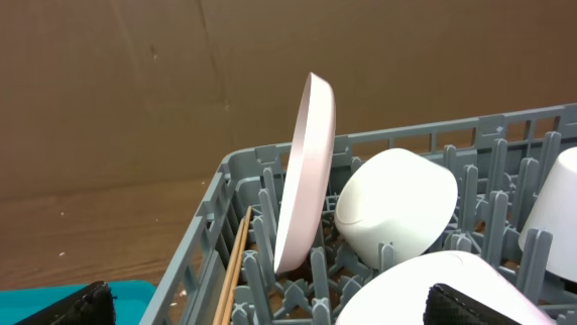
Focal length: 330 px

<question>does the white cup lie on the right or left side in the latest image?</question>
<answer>right</answer>
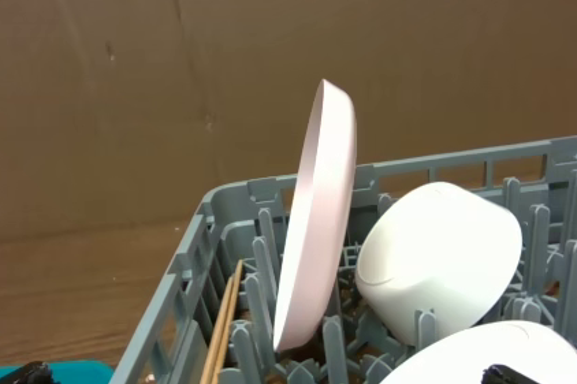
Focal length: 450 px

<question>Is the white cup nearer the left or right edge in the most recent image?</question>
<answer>right</answer>
